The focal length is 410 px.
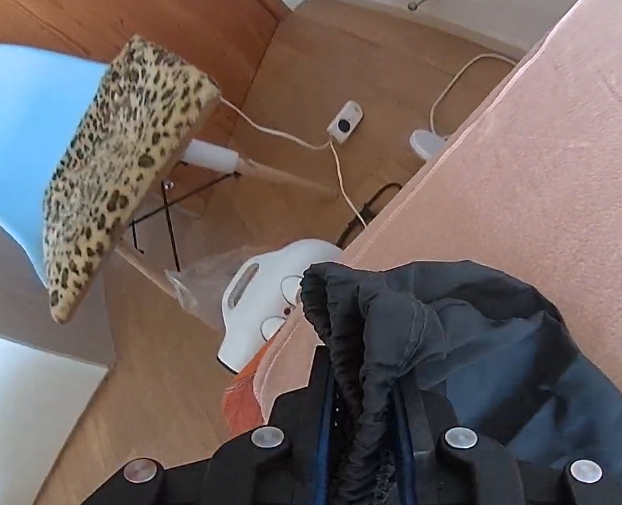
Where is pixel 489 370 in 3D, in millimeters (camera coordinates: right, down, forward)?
(73, 49, 155)

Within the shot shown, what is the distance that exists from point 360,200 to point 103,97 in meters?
0.52

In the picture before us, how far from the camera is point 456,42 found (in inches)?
30.92

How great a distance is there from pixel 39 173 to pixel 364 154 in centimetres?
66.5

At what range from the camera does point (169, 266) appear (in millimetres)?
795

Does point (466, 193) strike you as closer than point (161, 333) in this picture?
Yes

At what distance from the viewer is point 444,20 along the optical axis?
790mm

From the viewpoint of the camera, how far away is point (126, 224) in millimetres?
454

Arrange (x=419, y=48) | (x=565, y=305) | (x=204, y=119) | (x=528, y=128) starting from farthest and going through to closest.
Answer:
(x=419, y=48), (x=204, y=119), (x=528, y=128), (x=565, y=305)

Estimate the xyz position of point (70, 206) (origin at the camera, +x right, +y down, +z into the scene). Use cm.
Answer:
(-37.0, -6.8, 55.0)

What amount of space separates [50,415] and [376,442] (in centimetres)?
147.3

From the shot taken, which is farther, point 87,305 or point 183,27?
point 87,305

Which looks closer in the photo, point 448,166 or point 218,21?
point 448,166

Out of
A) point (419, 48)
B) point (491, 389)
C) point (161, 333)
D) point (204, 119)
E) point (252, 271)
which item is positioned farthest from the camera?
point (161, 333)

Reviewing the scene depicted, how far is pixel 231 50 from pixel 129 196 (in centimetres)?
90.1

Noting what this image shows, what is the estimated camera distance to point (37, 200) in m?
0.67

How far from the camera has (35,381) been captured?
3.384 feet

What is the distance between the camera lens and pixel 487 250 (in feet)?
0.82

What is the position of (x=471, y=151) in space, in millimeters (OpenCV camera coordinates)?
(118, -75, 284)

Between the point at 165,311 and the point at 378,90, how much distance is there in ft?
2.57

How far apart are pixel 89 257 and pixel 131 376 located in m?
0.78

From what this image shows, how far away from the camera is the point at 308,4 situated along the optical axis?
3.938ft

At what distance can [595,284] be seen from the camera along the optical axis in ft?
0.64
